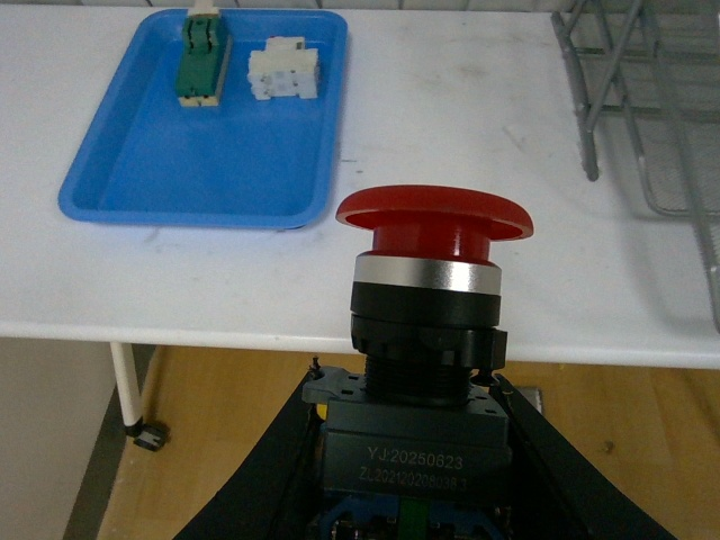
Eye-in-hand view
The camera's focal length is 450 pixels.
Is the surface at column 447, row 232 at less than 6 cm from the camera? no
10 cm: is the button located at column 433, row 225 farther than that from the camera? no
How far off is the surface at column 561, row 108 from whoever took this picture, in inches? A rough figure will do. Approximately 20 in.
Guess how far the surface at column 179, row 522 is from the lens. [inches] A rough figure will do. Estimated at 39 in.
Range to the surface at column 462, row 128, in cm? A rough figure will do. Approximately 51 cm.
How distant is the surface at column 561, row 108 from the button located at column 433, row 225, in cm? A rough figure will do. About 52 cm.
